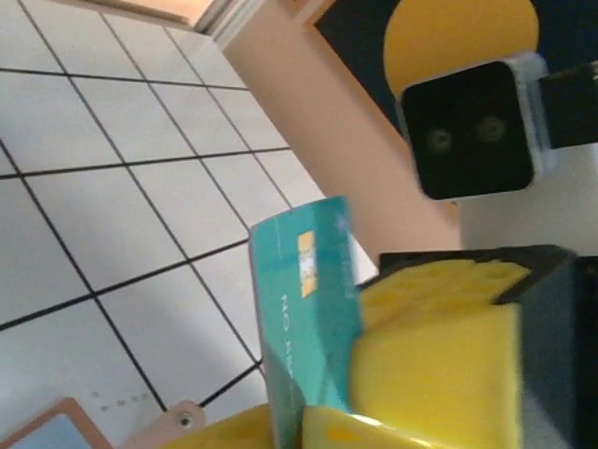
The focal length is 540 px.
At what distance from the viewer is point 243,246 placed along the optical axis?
50.3 cm

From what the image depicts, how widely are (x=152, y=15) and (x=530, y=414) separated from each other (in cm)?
68.5

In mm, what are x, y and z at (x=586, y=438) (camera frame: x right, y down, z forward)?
(79, 59, 149)

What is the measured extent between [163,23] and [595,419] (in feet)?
2.116

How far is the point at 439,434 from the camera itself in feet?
0.364

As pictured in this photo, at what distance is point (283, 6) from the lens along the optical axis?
2.440ft

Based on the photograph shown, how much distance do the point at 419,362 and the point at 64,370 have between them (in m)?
0.255

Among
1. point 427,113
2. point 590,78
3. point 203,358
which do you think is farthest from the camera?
point 203,358

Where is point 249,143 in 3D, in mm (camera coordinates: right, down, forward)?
(-59, -95, 635)

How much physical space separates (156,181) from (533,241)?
0.353 m

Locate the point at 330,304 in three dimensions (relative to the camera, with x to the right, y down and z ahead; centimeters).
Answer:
(0.6, 1.6, 10.7)

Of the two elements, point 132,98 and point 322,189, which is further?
point 322,189

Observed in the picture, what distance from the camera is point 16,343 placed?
0.960 ft

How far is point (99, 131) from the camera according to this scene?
1.488 feet

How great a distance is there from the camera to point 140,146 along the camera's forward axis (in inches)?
18.95

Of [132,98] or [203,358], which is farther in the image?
[132,98]

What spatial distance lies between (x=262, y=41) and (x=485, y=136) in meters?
0.643

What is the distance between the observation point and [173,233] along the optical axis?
44.4 centimetres

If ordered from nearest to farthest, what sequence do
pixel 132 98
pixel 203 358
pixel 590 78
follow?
pixel 590 78, pixel 203 358, pixel 132 98

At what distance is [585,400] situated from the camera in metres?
0.153

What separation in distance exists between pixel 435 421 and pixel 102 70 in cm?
49.0

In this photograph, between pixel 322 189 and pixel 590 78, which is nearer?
pixel 590 78

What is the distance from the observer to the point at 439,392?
0.112 m
